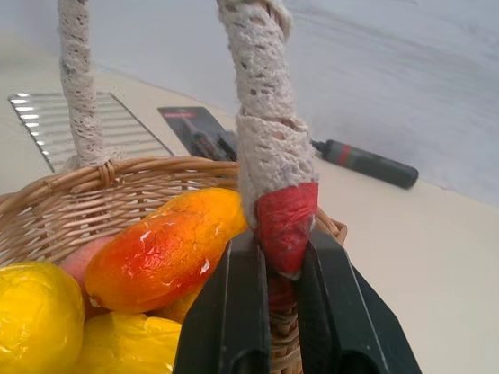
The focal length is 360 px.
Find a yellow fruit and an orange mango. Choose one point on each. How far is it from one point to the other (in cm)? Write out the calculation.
Yellow fruit: at (121, 372), depth ~ 16.2 cm
Orange mango: at (161, 260), depth ~ 17.3 cm
Gap across the image ~ 5.3 cm
Depth gap = 17.3 - 16.2 = 1.1 cm
Total distance = sqrt(gap across the image**2 + depth gap**2) = sqrt(5.3**2 + 1.1**2) = 5.4 cm
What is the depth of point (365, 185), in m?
0.591
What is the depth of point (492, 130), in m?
0.559
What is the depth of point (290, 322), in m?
0.092
